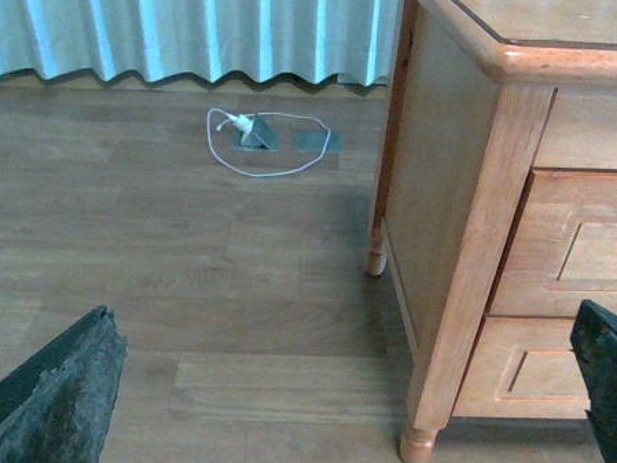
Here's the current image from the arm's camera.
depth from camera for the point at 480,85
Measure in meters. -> It's about 0.406m away.
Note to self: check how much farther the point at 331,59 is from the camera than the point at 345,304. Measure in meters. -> My estimate is 0.665m.
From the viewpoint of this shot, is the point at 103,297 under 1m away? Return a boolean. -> True
